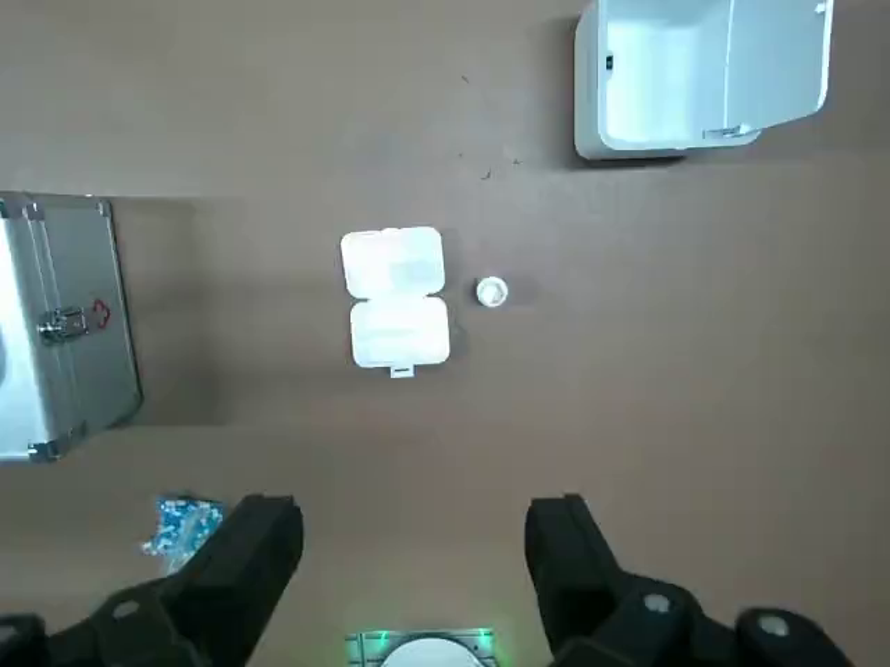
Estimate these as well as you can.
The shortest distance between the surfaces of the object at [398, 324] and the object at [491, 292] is 3.6cm.
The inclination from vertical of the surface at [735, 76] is 1°.
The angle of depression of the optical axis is 78°.
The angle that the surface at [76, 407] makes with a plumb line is 0°.
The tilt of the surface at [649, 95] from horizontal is 1°.
